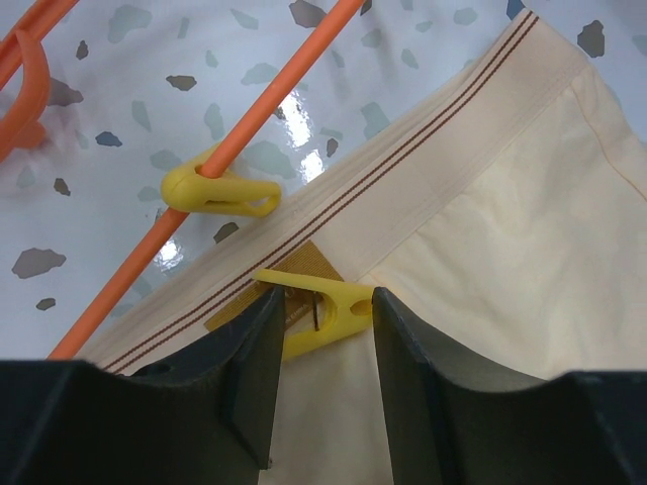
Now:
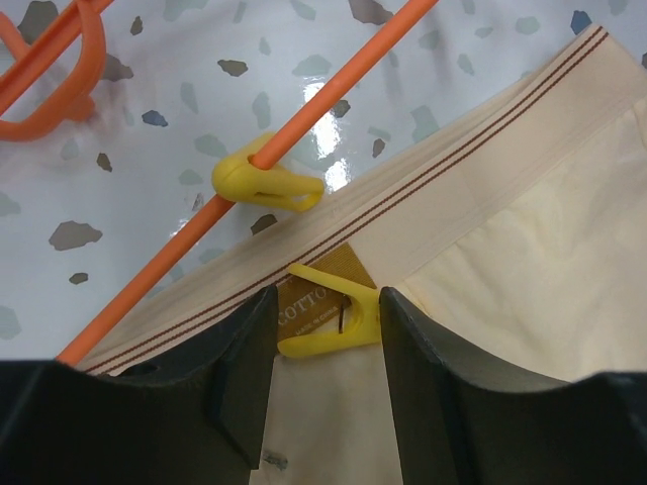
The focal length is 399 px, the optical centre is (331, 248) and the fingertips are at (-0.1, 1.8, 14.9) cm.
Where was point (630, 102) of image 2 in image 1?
[567, 80]
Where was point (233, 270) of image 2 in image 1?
[199, 280]
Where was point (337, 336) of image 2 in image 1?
[314, 333]
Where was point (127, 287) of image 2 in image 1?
[92, 305]
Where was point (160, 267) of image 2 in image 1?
[121, 283]
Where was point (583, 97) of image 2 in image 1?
[524, 79]
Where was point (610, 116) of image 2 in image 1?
[550, 95]
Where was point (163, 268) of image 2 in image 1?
[124, 284]
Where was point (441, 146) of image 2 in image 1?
[393, 138]
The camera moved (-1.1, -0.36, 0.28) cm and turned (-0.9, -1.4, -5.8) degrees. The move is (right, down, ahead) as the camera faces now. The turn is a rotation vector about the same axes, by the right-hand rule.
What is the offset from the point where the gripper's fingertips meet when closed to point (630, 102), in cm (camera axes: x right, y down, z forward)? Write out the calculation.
Same point in image 1: (567, 80)
Lens distortion: small
Without the rotation = (567, 80) rotated by (0.9, 1.4, 5.8) degrees = (598, 96)
Shift in x = 598 - 630 = -32 px
Pixels from centre = 598 - 331 = 267 px
Depth = (focal length * move right - pixels from centre * move ahead) / shift = (399 * (-1.1) - 267 * 0.28) / (-32) = (-438.9 - 74.76) / (-32) = -513.66 / (-32) = 16.1 cm
Right of the camera: about 12.2 cm
Down from the camera: about -6.0 cm
From the fingertips = (right, down, depth) - fingertips = (12.2, -6.0, 16.1) - (-0.1, 1.8, 14.9) = (12.3, -7.8, 1.2) cm
Between the fingers? no
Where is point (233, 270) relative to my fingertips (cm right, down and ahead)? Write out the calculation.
Same point in image 1: (199, 280)
Lens distortion: small
Without the rotation = (199, 280) rotated by (0.9, 1.4, 5.8) degrees = (208, 261)
Shift in x = 208 - 233 = -25 px
Pixels from centre = 208 - 331 = -123 px
Depth = (focal length * move right - pixels from centre * move ahead) / shift = (399 * (-1.1) - (-123) * 0.28) / (-25) = (-438.9 - (-34.44)) / (-25) = -404.46 / (-25) = 16.2 cm
Right of the camera = (x - centre x) * depth / focal length = (233 - 331) * 16.2 / 399 = -4.0 cm
Down from the camera = (y - centre y) * depth / focal length = (270 - 248) * 16.2 / 399 = 0.9 cm
From the fingertips = (right, down, depth) - fingertips = (-4.0, 0.9, 16.2) - (-0.1, 1.8, 14.9) = (-3.9, -0.9, 1.3) cm
Between the fingers? no
